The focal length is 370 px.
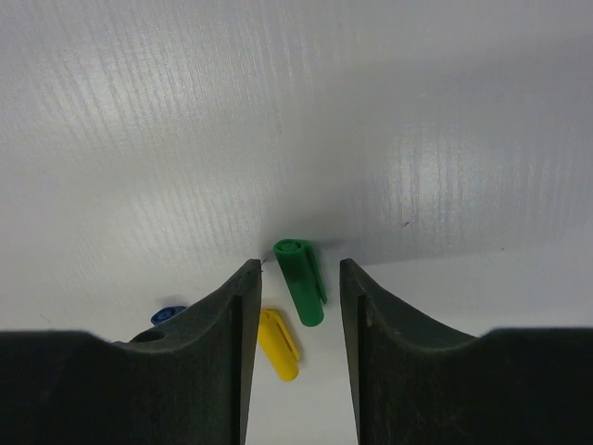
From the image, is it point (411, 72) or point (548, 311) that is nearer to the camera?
point (411, 72)

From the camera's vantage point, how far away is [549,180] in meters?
0.128

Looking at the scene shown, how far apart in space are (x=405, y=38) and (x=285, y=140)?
49mm

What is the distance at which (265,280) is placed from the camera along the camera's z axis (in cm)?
15.9

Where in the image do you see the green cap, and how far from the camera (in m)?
(299, 281), 0.148 m

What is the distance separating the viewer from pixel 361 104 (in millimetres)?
120

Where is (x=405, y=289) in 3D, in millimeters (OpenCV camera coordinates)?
(44, 27, 156)

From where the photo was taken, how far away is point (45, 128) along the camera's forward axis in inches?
5.16

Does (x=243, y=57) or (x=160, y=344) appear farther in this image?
(x=243, y=57)

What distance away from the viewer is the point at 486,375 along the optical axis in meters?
0.037

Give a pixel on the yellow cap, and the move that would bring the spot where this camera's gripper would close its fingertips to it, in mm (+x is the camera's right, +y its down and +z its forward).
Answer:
[278, 343], offset (-10, 38, 19)

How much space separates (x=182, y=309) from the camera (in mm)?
167

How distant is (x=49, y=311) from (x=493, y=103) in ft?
0.699

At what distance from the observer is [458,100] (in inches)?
4.61

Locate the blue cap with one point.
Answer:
[167, 314]

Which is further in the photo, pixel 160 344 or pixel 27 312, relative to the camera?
pixel 27 312

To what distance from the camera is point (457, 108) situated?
118 mm

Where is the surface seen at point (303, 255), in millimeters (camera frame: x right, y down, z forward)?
(0, 11, 143)

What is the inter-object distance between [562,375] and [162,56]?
129 mm

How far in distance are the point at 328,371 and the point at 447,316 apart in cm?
6.6
